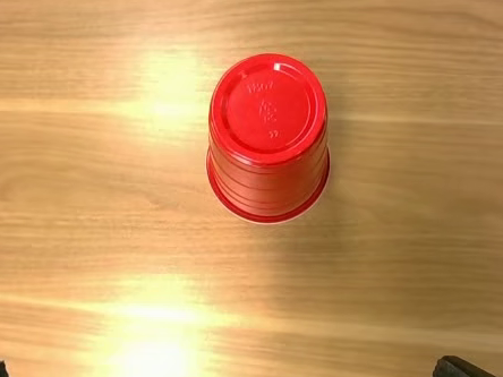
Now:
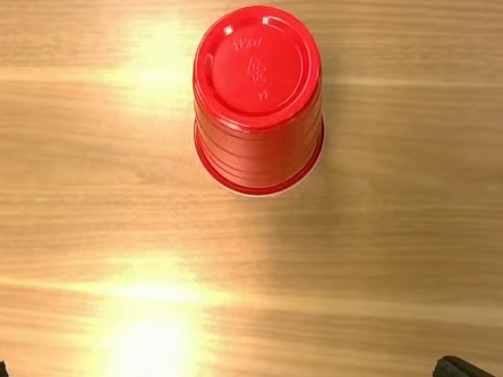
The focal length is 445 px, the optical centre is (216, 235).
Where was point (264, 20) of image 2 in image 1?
[275, 67]
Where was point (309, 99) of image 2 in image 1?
[316, 138]
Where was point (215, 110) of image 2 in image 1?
[229, 146]
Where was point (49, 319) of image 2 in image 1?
[64, 338]
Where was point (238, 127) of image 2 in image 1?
[249, 162]
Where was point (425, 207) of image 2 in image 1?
[425, 237]
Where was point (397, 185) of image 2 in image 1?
[398, 215]
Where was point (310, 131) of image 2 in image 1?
[317, 166]
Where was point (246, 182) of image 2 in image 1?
[256, 211]
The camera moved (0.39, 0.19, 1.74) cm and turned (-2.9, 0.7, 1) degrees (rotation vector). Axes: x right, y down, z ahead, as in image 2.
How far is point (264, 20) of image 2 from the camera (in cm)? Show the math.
Match in image 1: (275, 67)
Lens distortion: small
With the camera's turn undone = (275, 67) rotated by (2.9, -0.7, -1) degrees = (267, 40)
Disparity in y = 40 - 20 = 20 px
Pixels from centre = 40 - 235 = -195 px
Depth = (focal length · move down - pixels from centre · move ahead) / disparity = (445 · 0.19 - (-195) · 1.74) / 20 = (84.55 - (-339.3)) / 20 = 423.85 / 20 = 21.2 cm
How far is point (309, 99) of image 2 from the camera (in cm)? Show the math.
Match in image 1: (316, 138)
Lens distortion: small
With the camera's turn undone = (316, 138) rotated by (2.9, -0.7, -1) degrees = (310, 113)
Disparity in y = 113 - 99 = 14 px
Pixels from centre = 113 - 235 = -122 px
Depth = (focal length · move down - pixels from centre · move ahead) / disparity = (445 · 0.19 - (-122) · 1.74) / 14 = (84.55 - (-212.28)) / 14 = 296.83 / 14 = 21.2 cm
